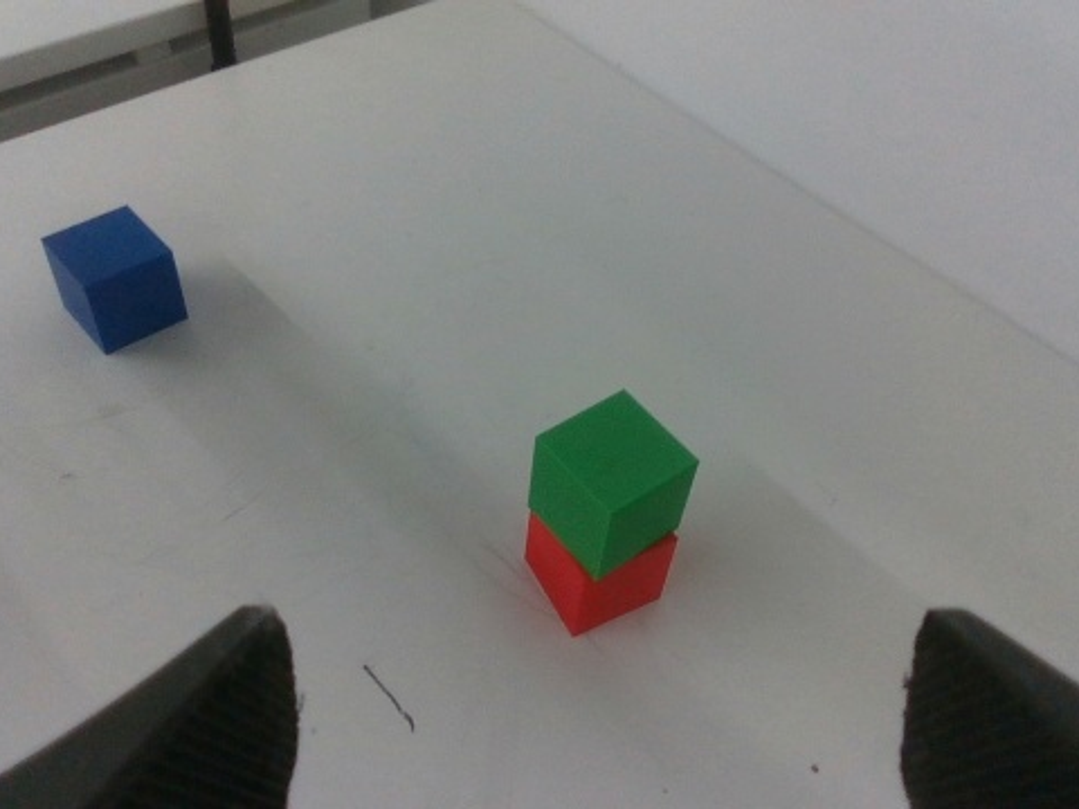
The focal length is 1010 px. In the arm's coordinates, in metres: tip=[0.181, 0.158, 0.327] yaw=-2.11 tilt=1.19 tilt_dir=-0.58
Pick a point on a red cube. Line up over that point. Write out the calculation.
Red cube: pixel (590, 603)
Where the gripper would land: below the picture
Gap right in the picture ≈ 0.038 m
Gap up in the picture ≈ 0.216 m
Picture right, in the arm's axes = (cos(yaw), sin(yaw)) = (cos(-2.11), sin(-2.11)) = (-0.513, -0.858)
Picture up, in the arm's axes = (-sin(yaw), cos(yaw)) = (0.858, -0.513)
Move = gap right * picture right + gap up * picture up = 0.038 * (-0.513, -0.858) + 0.216 * (0.858, -0.513) = (0.166, -0.143) m
Target = tip + move = (0.181, 0.158) + (0.166, -0.143) = (0.347, 0.015) m
Distance to move = sqrt(0.166^2 + (-0.143)^2) = 0.219 m
Lined up already (within 0.02 m)? 0.219 >= 0.02, so no
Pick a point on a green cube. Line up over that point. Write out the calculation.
Green cube: pixel (614, 468)
Where the gripper would land: below the picture
Gap right in the picture ≈ 0.039 m
Gap up in the picture ≈ 0.229 m
Picture right, in the arm's axes = (cos(yaw), sin(yaw)) = (cos(-2.11), sin(-2.11)) = (-0.513, -0.858)
Picture up, in the arm's axes = (-sin(yaw), cos(yaw)) = (0.858, -0.513)
Move = gap right * picture right + gap up * picture up = 0.039 * (-0.513, -0.858) + 0.229 * (0.858, -0.513) = (0.176, -0.151) m
Target = tip + move = (0.181, 0.158) + (0.176, -0.151) = (0.357, 0.007) m
Distance to move = sqrt(0.176^2 + (-0.151)^2) = 0.232 m
Lined up already (within 0.02 m)? 0.232 >= 0.02, so no
